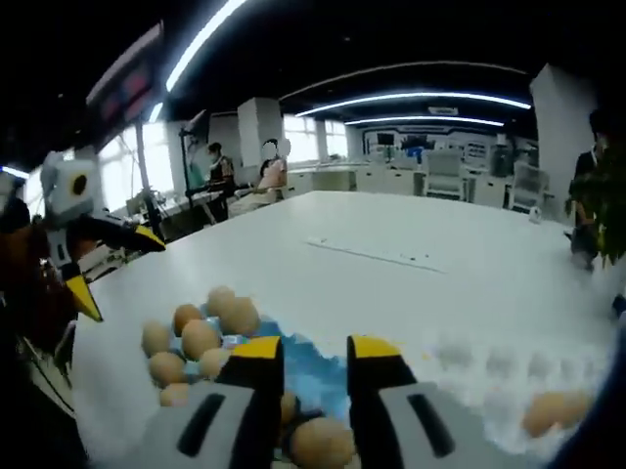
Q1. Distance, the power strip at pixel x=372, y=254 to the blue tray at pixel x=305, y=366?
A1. That's roughly 26.4 cm.

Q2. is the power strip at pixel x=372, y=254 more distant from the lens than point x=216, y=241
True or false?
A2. false

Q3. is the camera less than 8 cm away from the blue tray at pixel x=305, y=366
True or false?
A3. false

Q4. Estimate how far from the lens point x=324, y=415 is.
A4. The depth is 10.2 cm.

